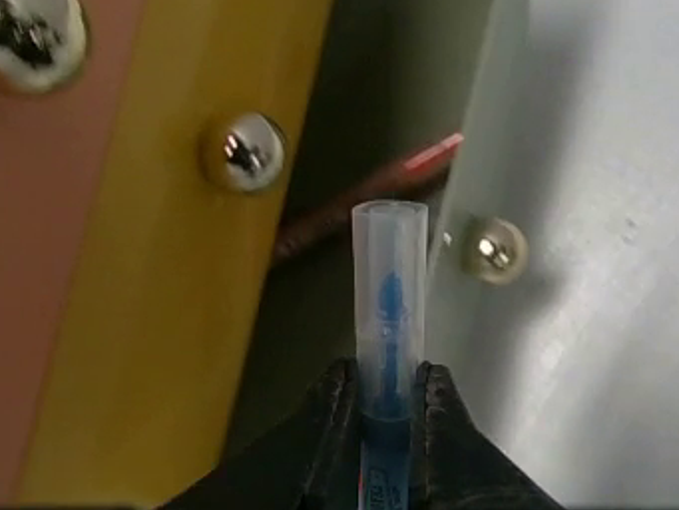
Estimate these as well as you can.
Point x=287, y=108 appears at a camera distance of 23.3 cm.
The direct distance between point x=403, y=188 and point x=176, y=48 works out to 12.2 cm.
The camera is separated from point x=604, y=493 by 28.4 cm.
